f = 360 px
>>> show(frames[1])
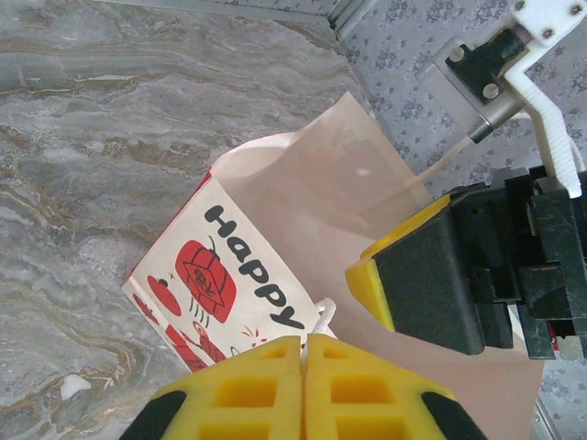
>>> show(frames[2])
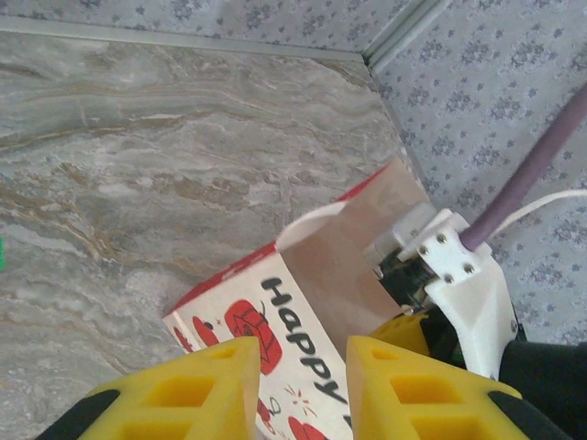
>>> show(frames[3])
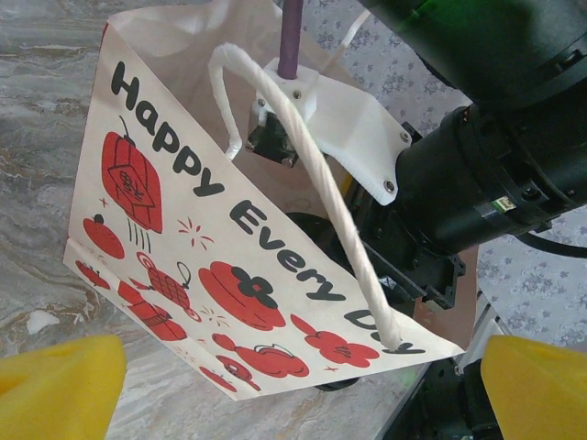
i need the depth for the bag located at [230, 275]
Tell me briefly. Approximately 19.8 centimetres.
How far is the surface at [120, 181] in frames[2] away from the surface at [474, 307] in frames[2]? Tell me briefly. Just about 37.0 centimetres.
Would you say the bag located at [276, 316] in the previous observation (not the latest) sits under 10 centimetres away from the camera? No
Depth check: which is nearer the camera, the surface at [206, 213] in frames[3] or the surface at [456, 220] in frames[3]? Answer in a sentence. The nearer one is the surface at [456, 220] in frames[3].
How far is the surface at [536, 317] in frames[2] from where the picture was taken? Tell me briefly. Maybe 64.7 centimetres.
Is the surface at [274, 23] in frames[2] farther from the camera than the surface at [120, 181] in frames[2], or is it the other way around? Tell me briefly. Farther: the surface at [274, 23] in frames[2]
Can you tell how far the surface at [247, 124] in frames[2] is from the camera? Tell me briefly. Looks like 51.2 centimetres.
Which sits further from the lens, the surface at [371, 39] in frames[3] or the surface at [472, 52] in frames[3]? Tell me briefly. the surface at [371, 39] in frames[3]
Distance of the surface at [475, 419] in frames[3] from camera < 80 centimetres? Yes
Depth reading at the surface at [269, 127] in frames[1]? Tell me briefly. Close to 52.8 centimetres.
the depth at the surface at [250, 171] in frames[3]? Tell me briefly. About 26.9 centimetres from the camera.
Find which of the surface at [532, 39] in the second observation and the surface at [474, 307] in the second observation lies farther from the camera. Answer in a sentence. That's the surface at [532, 39] in the second observation.
